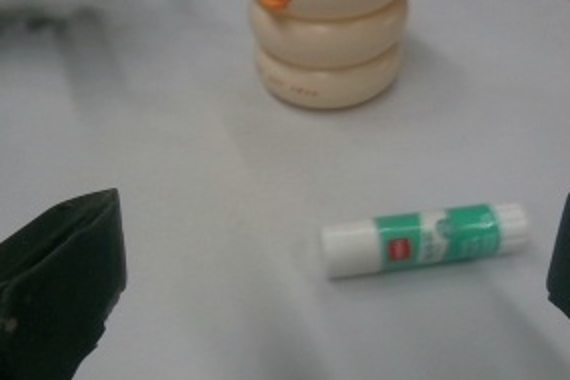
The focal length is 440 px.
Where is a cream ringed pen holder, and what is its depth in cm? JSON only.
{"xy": [329, 5], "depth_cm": 23.0}
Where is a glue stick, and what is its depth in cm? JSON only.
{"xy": [421, 239], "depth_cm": 19.7}
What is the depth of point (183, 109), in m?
0.304
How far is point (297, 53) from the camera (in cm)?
25.7
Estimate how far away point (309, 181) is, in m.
0.254
